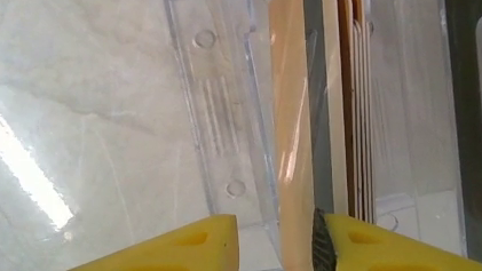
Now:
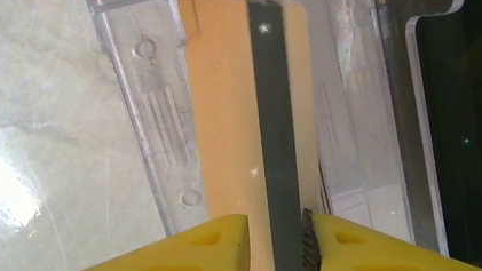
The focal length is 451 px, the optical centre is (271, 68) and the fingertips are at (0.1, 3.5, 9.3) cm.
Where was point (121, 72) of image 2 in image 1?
[181, 60]
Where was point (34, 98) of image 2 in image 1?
[115, 88]
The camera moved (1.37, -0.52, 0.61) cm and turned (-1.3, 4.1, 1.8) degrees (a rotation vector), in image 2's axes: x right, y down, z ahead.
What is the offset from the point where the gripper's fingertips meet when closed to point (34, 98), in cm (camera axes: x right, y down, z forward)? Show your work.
Match in image 1: (115, 88)
Lens distortion: small
Without the rotation = (115, 88) rotated by (1.3, -4.1, -1.8) degrees = (79, 84)
Parallax in x = 79 - 34 = 45 px
Pixels from centre = 79 - 271 = -192 px
Depth = (focal length * move right - pixels from centre * move ahead) / parallax = (451 * 1.37 - (-192) * 0.61) / 45 = (617.87 - (-117.12)) / 45 = 734.99 / 45 = 16.3 cm
Right of the camera = (x - centre x) * depth / focal length = (34 - 271) * 16.3 / 451 = -8.6 cm
Down from the camera = (y - centre y) * depth / focal length = (98 - 68) * 16.3 / 451 = 1.1 cm
Offset = (right, down, depth) - fingertips = (-8.6, 1.1, 16.3) - (0.1, 3.5, 9.3) = (-8.7, -2.4, 7.0) cm
If I closed now, would that point be between the fingertips? no
